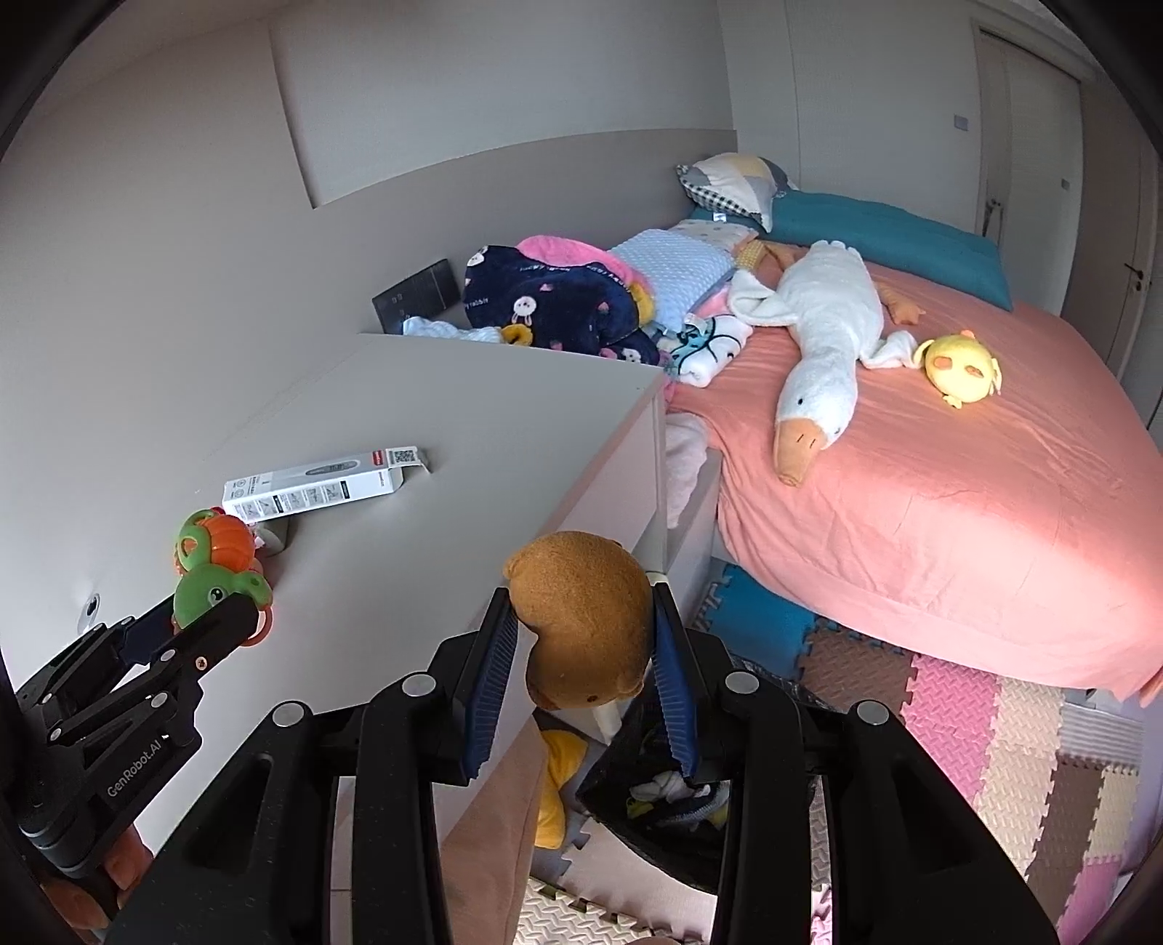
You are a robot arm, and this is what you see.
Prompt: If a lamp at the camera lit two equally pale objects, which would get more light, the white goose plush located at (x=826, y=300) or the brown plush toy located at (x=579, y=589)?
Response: The brown plush toy.

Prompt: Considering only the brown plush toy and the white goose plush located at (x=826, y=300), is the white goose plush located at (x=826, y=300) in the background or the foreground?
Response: The background.

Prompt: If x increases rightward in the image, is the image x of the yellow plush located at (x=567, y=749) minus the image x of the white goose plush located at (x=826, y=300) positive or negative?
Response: Negative.

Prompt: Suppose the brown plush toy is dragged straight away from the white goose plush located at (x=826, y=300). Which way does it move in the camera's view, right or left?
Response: Left.

